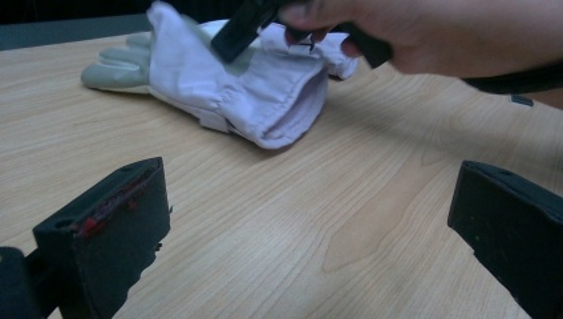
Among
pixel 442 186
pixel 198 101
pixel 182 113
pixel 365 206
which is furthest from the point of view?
pixel 182 113

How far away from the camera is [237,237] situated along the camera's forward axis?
15.6cm

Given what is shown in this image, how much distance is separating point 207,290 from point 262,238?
38 mm

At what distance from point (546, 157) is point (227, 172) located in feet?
0.864

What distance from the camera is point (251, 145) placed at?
22.9 centimetres

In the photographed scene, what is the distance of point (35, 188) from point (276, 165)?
0.152 meters

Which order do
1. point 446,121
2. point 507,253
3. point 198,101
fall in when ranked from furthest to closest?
1. point 446,121
2. point 198,101
3. point 507,253

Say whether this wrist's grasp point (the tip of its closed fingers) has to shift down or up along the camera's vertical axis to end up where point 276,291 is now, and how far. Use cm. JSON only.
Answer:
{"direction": "down", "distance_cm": 5.4}

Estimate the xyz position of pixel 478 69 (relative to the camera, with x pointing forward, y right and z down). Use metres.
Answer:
(0.197, 0.135, -0.062)

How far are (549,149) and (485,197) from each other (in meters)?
0.255

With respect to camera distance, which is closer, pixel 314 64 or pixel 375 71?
pixel 314 64

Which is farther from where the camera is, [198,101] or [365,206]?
[198,101]

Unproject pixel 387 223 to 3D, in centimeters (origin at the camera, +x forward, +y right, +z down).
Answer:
(17.1, 6.3, 3.8)

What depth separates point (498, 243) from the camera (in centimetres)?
7.1

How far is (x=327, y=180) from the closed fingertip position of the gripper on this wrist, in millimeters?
89

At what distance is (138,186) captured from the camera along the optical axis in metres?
0.075

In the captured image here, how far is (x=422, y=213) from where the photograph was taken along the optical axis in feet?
0.589

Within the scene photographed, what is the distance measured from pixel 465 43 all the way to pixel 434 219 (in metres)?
0.116

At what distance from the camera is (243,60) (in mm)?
251

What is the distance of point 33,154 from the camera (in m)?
0.201

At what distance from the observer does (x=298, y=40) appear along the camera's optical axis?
0.766 feet

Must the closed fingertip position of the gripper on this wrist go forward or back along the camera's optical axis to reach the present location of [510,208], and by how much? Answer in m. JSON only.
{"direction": "back", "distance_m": 0.047}

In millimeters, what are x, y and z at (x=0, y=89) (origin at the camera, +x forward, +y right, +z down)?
(276, -271, -67)

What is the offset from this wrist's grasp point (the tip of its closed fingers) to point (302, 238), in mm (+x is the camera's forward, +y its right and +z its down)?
(45, 2, 36)

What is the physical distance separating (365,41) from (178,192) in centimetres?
17.5

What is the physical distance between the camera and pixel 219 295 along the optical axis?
0.130m

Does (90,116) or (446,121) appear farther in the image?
(446,121)
